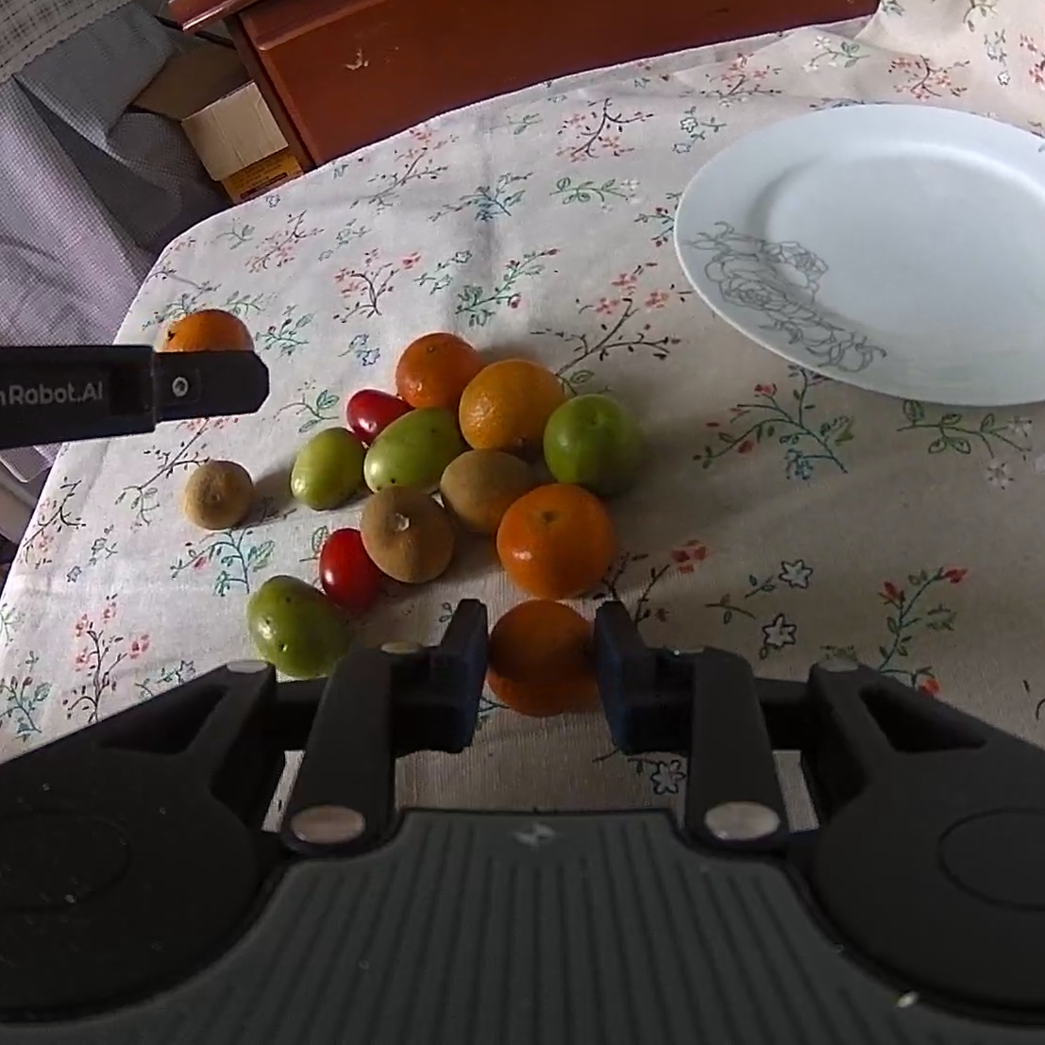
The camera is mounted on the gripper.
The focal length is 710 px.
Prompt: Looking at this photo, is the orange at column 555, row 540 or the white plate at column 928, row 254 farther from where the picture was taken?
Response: The white plate.

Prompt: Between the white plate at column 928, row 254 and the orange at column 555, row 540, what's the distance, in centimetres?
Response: 18.5 centimetres.

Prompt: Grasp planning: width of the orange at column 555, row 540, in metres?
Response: 0.032 metres.

